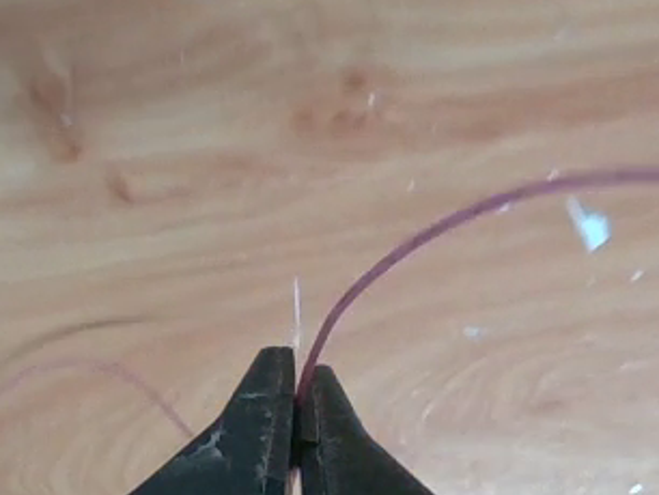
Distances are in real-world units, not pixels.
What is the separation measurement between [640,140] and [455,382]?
3.65 inches

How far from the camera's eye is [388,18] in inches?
9.90

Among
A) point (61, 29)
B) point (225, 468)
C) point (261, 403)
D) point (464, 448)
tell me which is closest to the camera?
point (225, 468)

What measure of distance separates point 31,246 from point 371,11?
4.97 inches

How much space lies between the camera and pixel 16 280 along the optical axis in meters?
0.260

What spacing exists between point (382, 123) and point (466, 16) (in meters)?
0.040

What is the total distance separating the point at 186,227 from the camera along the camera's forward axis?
10.19 inches

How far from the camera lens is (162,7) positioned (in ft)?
0.819

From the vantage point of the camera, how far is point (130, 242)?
25.9cm

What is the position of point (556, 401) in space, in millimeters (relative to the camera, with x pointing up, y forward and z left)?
(-49, 269, -72)

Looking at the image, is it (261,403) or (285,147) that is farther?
(285,147)

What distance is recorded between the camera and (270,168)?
25.7 cm

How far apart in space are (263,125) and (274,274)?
4.6 cm

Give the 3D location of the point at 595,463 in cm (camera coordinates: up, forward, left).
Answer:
(-7.0, 27.2, -8.5)

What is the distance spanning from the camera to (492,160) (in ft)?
0.846

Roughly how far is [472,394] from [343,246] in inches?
2.48

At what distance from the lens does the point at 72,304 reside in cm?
26.1

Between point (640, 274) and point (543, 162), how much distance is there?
0.153ft

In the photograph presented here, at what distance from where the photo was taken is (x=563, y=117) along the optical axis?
10.10 inches

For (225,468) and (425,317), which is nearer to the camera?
(225,468)

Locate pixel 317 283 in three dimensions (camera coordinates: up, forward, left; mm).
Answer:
(-11, 262, 4)

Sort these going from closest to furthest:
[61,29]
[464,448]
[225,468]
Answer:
[225,468], [61,29], [464,448]
